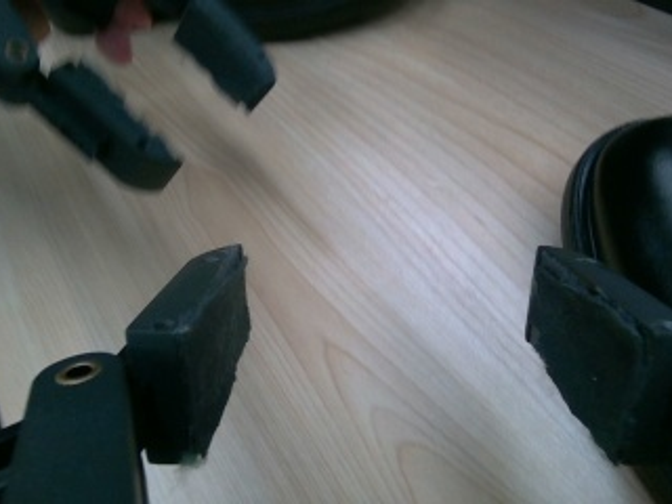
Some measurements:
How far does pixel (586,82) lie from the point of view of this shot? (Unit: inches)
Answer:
8.2 inches from the camera.
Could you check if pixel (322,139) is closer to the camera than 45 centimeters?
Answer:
Yes
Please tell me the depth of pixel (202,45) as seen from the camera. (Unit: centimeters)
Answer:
Roughly 17.3 centimeters from the viewpoint.
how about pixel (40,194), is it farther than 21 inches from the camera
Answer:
No
